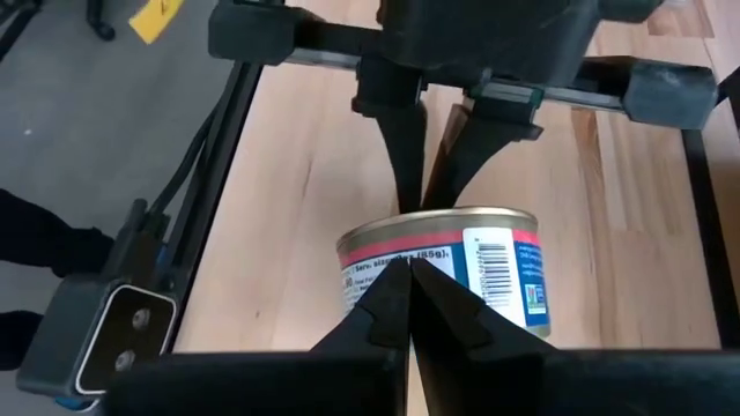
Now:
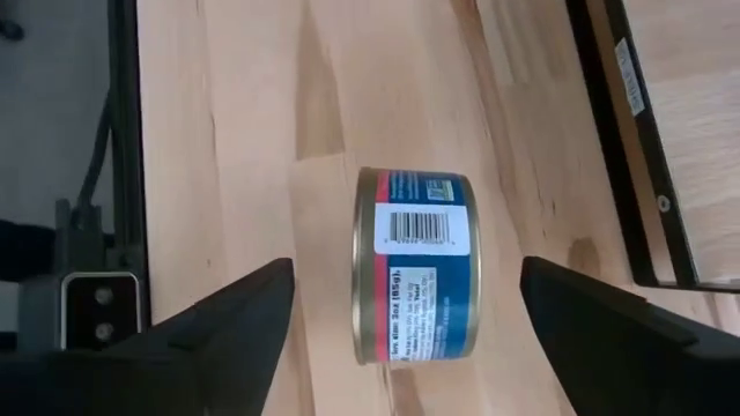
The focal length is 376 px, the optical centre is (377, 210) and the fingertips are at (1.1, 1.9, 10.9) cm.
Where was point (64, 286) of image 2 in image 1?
[113, 294]
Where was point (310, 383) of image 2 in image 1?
out of view
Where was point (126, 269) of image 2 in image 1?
[170, 295]
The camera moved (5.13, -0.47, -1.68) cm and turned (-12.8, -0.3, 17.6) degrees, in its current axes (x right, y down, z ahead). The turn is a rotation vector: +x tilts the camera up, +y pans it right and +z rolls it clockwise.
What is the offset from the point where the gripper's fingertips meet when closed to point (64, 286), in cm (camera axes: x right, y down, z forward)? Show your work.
Same point in image 1: (113, 294)
Lens distortion: small
Corrected for the turn = (113, 294) rotated by (12.8, 0.3, -17.6) degrees = (151, 281)
Disparity in x = 151 - 64 = 87 px
Pixels from centre = 151 - 377 = -226 px
Depth = (focal length * move right - pixels from centre * move ahead) / disparity = (376 * 5.13 - (-226) * (-1.68)) / 87 = (1928.88 - 379.68) / 87 = 1549.2 / 87 = 17.8 cm
Right of the camera ≈ -15.0 cm
Down from the camera ≈ 3.6 cm
From the fingertips = (right, down, depth) - fingertips = (-15.0, 3.6, 17.8) - (1.1, 1.9, 10.9) = (-16.1, 1.7, 6.9) cm
Would closing now pinch that exact spot? no
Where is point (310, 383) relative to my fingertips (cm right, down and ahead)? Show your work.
Same point in image 1: out of view, so can't triangulate
Estimated depth ≈ 20.5 cm
Right of the camera = (x - centre x) * depth / focal length = (310 - 377) * 20.5 / 376 = -3.7 cm
Down from the camera = (y - centre y) * depth / focal length = (383 - 210) * 20.5 / 376 = 9.4 cm
From the fingertips = (right, down, depth) - fingertips = (-3.7, 9.4, 20.5) - (1.1, 1.9, 10.9) = (-4.8, 7.5, 9.6) cm
Would closing now pinch that exact spot? no
